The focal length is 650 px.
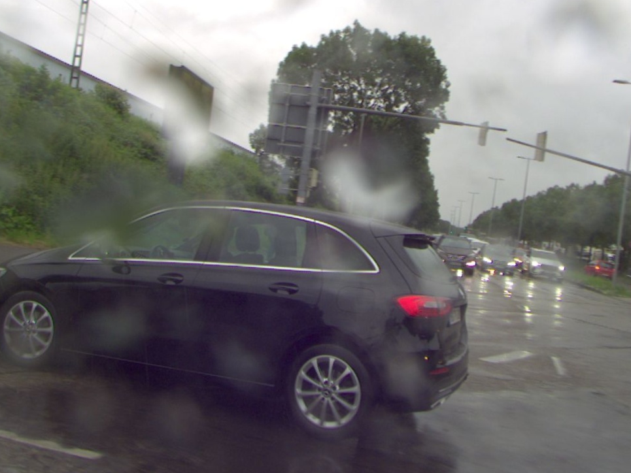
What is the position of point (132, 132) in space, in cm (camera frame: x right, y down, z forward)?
(-788, -428, 2729)

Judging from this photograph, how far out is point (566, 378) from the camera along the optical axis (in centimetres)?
789

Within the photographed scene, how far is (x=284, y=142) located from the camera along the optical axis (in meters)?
22.3

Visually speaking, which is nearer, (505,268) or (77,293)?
(77,293)

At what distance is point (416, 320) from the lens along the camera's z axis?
418 cm

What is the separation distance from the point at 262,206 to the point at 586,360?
30.3 metres

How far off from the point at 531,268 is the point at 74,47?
26.8m

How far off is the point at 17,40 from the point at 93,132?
166 ft

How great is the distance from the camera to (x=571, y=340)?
11668 millimetres

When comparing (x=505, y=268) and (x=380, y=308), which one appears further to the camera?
(x=505, y=268)

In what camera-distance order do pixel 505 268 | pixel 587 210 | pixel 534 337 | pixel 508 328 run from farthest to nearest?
pixel 587 210 > pixel 505 268 > pixel 508 328 > pixel 534 337

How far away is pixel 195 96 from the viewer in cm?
2632

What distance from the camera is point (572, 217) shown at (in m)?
72.5

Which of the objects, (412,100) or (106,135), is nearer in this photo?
(106,135)

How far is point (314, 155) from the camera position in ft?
72.7

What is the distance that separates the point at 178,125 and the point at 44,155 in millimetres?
7120

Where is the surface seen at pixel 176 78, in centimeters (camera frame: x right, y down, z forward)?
(-543, -593, 2480)

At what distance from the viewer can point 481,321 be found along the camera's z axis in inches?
195

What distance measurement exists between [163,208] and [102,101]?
505 inches

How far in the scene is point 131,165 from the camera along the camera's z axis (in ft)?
70.8

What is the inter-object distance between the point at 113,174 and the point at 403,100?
75.0 feet

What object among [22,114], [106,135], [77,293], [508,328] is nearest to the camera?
[77,293]

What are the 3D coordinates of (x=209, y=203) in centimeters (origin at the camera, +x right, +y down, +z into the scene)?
(-422, -127, 2535)
